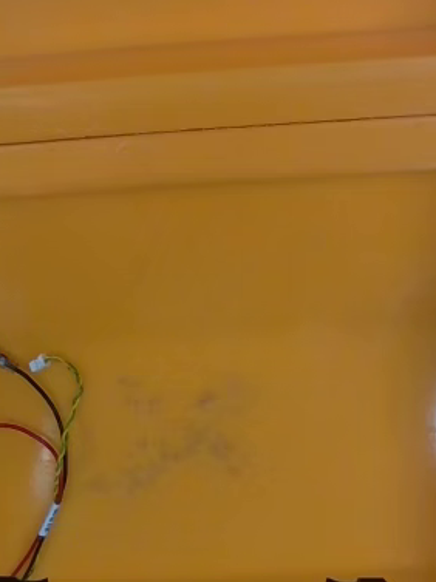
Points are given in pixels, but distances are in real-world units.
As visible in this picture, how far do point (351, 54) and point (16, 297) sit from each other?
16.2cm

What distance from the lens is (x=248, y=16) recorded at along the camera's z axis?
0.696ft

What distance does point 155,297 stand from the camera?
0.839 ft

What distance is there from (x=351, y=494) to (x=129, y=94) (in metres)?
0.225

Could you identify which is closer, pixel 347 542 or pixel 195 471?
pixel 195 471

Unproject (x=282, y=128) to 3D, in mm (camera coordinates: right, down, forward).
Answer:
(17, -44, 166)

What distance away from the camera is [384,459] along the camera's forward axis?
293mm

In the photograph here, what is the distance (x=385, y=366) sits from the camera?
27.2 centimetres

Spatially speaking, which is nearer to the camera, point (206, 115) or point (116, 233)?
point (206, 115)

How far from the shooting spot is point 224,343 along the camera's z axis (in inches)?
10.45

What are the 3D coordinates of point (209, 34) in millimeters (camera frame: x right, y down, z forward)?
(-3, -90, 214)

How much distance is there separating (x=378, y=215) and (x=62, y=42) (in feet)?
0.442

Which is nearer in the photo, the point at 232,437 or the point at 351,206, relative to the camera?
the point at 351,206

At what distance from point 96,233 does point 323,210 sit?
91mm

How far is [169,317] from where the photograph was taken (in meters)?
0.260

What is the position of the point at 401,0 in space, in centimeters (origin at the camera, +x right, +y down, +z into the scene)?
(6.3, -10.0, 21.2)

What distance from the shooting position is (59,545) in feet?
1.024

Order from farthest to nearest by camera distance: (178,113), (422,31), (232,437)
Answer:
(232,437)
(422,31)
(178,113)

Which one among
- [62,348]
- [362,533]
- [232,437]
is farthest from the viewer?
[362,533]

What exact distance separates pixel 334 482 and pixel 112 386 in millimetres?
119

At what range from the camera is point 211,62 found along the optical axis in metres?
0.180

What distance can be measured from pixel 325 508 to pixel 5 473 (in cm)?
15.9

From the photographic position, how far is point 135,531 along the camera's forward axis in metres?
0.309
